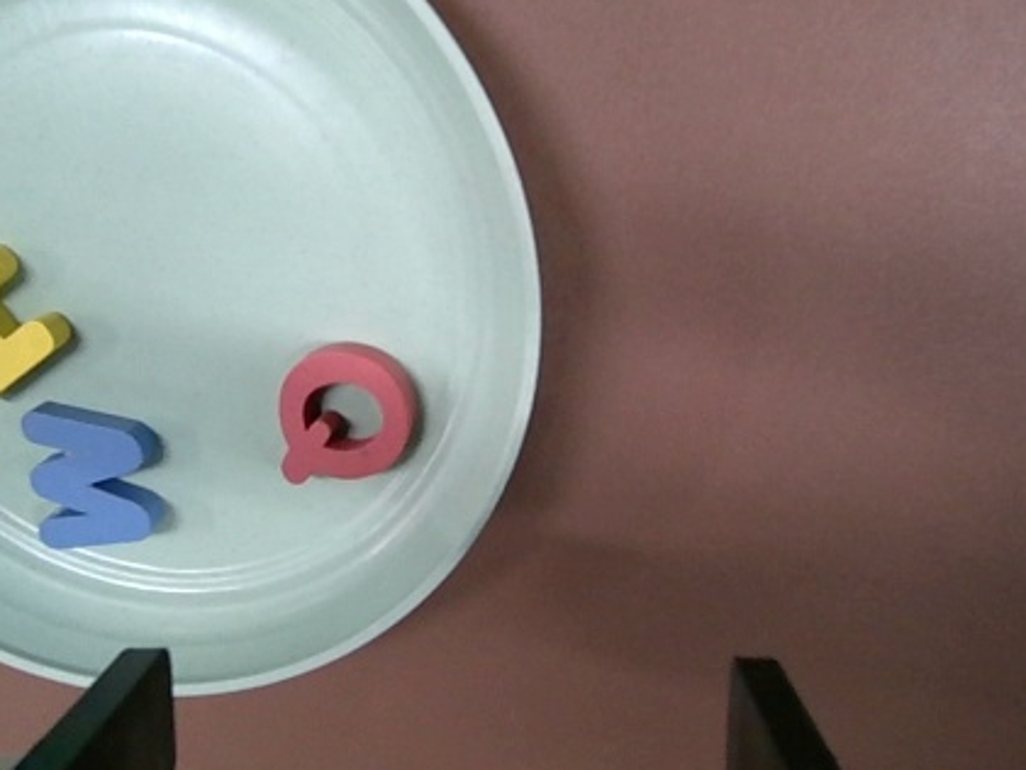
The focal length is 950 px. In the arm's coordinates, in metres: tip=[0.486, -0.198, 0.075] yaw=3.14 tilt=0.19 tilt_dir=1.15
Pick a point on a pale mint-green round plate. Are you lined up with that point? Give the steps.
Pale mint-green round plate: at (69, 37)
Going straight down, the gripper lands at: (496, 504)
Gap right in the picture ~ -0.094 m
Gap up in the picture ~ 0.117 m
Picture right, in the arm's axes = (cos(yaw), sin(yaw)) = (cos(3.14), sin(3.14)) = (-1.000, 0.002)
Picture up, in the arm's axes = (-sin(yaw), cos(yaw)) = (-0.002, -1.000)
Move = gap right * picture right + gap up * picture up = -0.094 * (-1.000, 0.002) + 0.117 * (-0.002, -1.000) = (0.094, -0.117) m
Goal = tip + move = (0.486, -0.198) + (0.094, -0.117) = (0.580, -0.315) m
Distance to move = sqrt(0.094**2 + (-0.117)**2) = 0.150 m
Lined up (within 0.02 m)? 0.150 >= 0.02, so no
